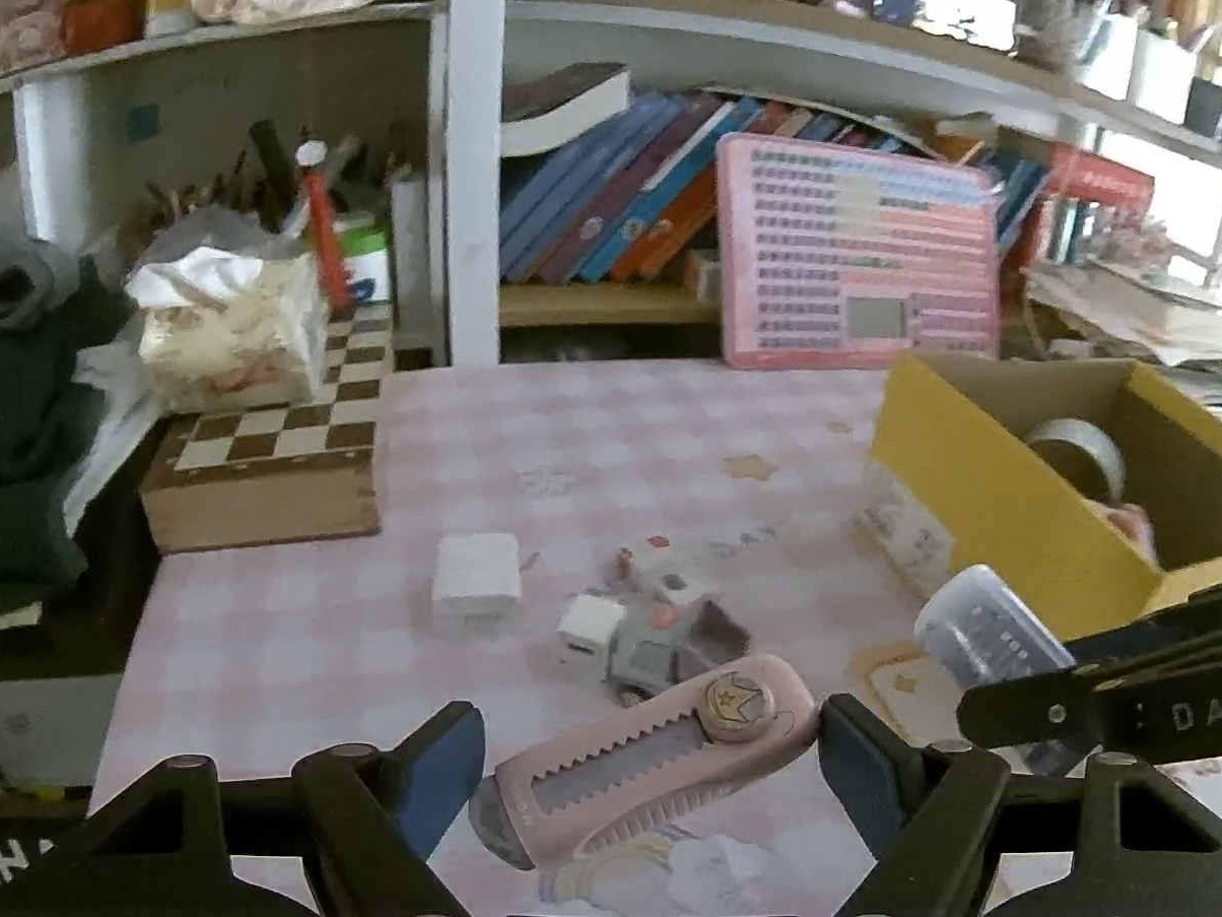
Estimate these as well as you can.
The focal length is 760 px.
Q: Sweeping your gaze up the frame from its lower edge, which would you notice first, the tissue pack or the bottle near (989, 632)?
A: the bottle
Q: Would a leftward swipe starting at the pink cutter, as seen by the camera, head toward the tissue pack?
A: yes
Q: After a horizontal flip of the picture, which one should I tell a viewer is the rightmost, the bottle near (989, 632) or the pink cutter?
A: the pink cutter
Q: After releasing the bottle near (989, 632), which way in the camera image should the wrist move to get to the tissue pack, left or right?
A: left
Q: Which way should the gripper drift, left or right, to steer clear of the chessboard near (278, 449)?
A: right
